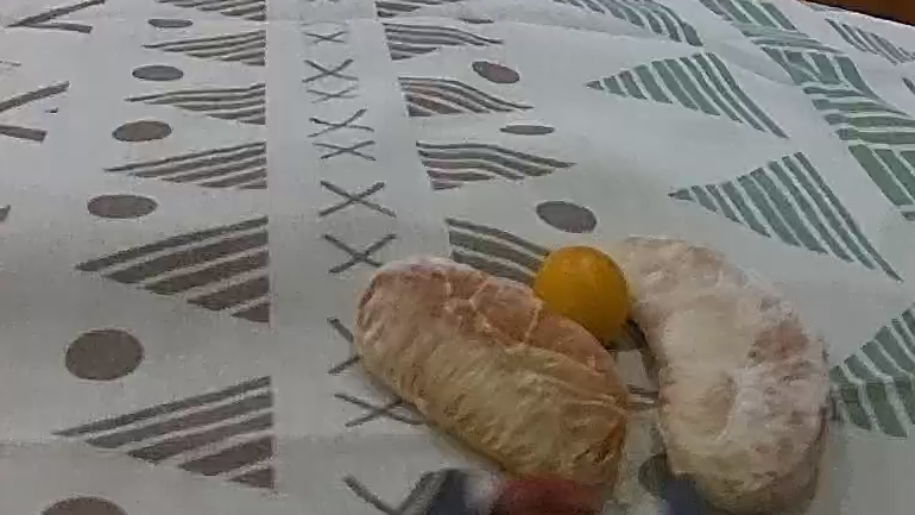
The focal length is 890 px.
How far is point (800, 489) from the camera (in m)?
0.19
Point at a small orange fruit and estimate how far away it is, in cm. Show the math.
Position in the image: (579, 282)
Edge pixels: (545, 261), (629, 313)
Apparent size = sqrt((629 - 545)^2 + (313 - 261)^2) = 99 px
Real size: about 2.4 cm
Depth = focal length * real size / apparent size = 890 * 2.4 / 99 = 21.6 cm
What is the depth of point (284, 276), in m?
0.21
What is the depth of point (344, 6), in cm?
35.3
